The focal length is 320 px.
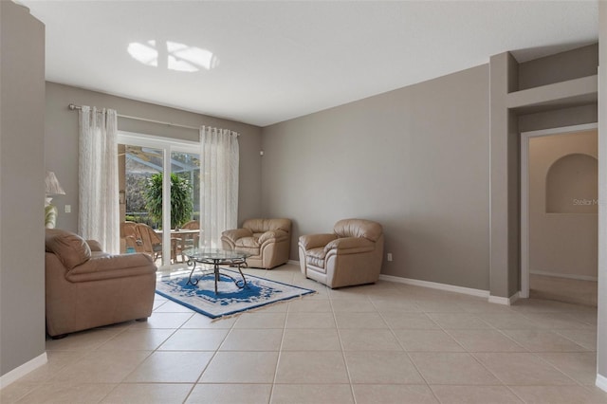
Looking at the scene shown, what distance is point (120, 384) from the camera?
210 centimetres

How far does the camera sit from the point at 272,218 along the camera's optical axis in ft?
22.7

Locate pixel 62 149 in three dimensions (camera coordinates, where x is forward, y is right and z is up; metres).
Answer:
(4.60, -3.44, 0.75)

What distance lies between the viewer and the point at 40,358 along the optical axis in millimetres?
2324

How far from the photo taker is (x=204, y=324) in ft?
10.3

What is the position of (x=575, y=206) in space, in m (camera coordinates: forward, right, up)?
(5.52, 4.64, -0.07)

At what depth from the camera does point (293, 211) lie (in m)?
6.59

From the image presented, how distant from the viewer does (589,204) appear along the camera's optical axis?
5.39 meters

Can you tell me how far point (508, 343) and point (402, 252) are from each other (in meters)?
2.20

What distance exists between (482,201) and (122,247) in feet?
17.7

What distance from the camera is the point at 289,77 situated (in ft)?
14.5

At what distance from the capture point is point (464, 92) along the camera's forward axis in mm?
4246

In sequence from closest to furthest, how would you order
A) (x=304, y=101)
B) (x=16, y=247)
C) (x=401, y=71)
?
(x=16, y=247)
(x=401, y=71)
(x=304, y=101)

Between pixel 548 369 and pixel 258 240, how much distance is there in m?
4.50

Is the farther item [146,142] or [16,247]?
[146,142]

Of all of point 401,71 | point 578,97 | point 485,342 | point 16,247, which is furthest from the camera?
point 401,71

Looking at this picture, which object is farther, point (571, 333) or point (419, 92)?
point (419, 92)

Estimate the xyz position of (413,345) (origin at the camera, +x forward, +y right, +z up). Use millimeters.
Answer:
(2670, 905, -1188)

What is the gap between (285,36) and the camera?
10.9 ft

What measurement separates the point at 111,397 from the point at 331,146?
189 inches

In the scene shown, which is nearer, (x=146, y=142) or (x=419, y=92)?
(x=419, y=92)

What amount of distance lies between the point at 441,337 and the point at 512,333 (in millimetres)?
682

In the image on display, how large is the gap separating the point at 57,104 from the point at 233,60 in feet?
9.03
